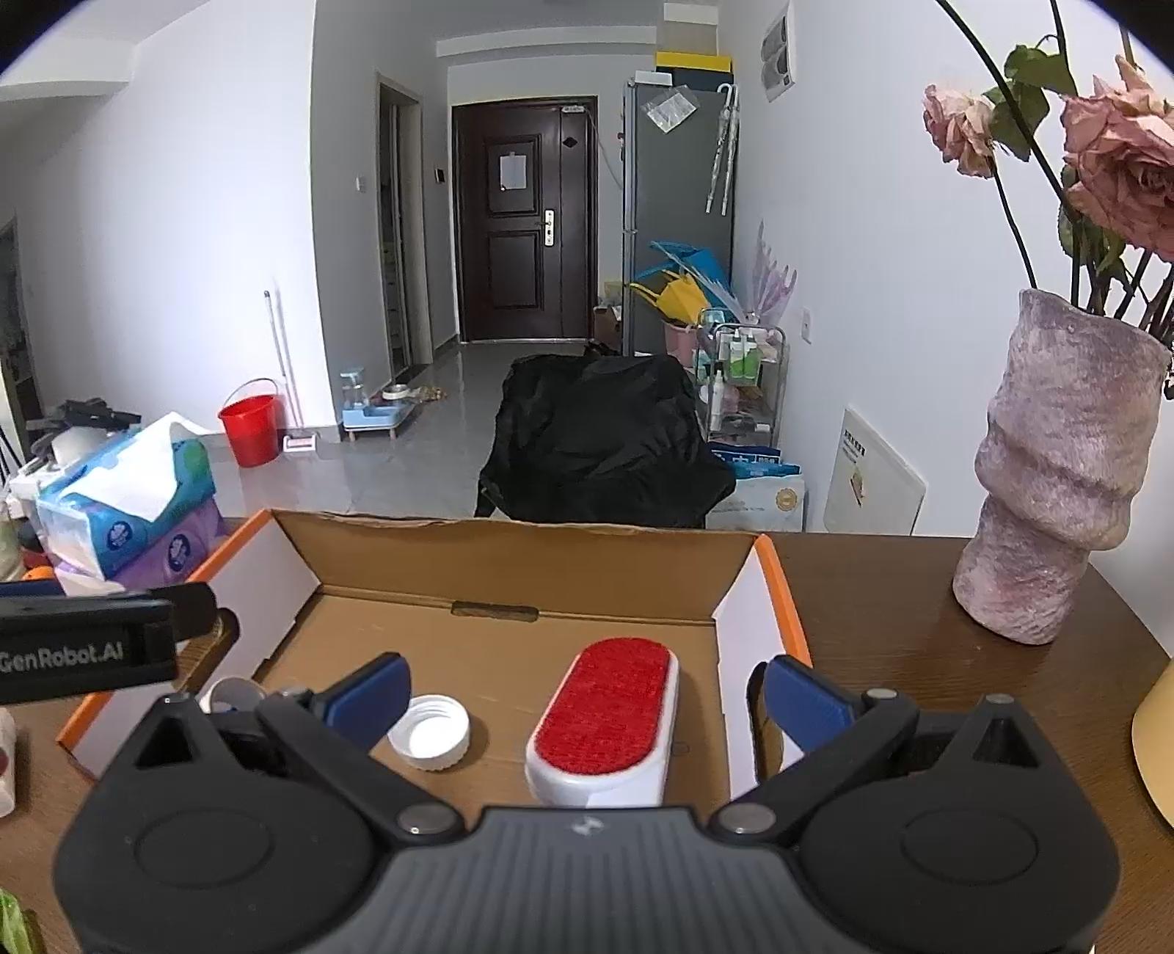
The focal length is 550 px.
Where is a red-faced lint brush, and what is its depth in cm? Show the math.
Location: (605, 715)
Edge pixels: (540, 717), (673, 727)
Apparent size = √((673 − 540)² + (727 − 717)²) = 133 px
Real size ≈ 5.5 cm
Depth = focal length × real size ÷ apparent size = 550 × 5.5 ÷ 133 = 22.7 cm
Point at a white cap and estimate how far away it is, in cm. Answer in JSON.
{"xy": [429, 734], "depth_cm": 25.0}
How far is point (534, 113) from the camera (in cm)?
340.5
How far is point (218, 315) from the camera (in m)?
2.186
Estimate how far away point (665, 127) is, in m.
2.137
